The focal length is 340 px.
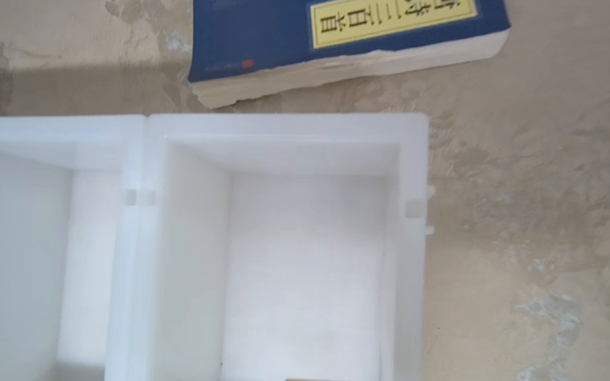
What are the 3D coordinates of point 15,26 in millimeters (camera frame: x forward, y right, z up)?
(285, -229, 121)

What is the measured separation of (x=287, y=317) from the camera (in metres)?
0.209

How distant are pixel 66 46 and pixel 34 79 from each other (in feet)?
0.115

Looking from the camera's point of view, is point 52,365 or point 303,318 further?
point 52,365

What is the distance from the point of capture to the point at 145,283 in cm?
14.8

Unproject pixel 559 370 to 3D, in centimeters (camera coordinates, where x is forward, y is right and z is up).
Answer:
(18.1, 13.9, -9.2)

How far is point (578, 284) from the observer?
18.6 cm

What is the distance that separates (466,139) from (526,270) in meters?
0.078

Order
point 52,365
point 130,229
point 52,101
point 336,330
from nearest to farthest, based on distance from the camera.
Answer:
point 130,229
point 336,330
point 52,365
point 52,101

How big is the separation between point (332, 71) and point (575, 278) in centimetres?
17.5

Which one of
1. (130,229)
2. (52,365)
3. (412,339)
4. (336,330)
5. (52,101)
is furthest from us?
(52,101)

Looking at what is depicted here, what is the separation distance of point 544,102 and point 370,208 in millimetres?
114

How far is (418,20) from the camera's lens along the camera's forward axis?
20.3cm

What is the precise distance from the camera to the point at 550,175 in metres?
0.196

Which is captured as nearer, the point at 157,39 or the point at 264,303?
the point at 264,303

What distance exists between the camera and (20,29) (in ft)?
0.928

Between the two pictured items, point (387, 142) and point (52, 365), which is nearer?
point (387, 142)

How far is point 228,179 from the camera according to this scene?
0.220 m

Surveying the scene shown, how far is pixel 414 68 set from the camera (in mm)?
215

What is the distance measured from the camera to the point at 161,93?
25.2 cm

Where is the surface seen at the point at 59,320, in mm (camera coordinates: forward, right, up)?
(237, -170, -85)

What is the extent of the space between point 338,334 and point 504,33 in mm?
182

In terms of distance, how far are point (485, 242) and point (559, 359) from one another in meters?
0.070
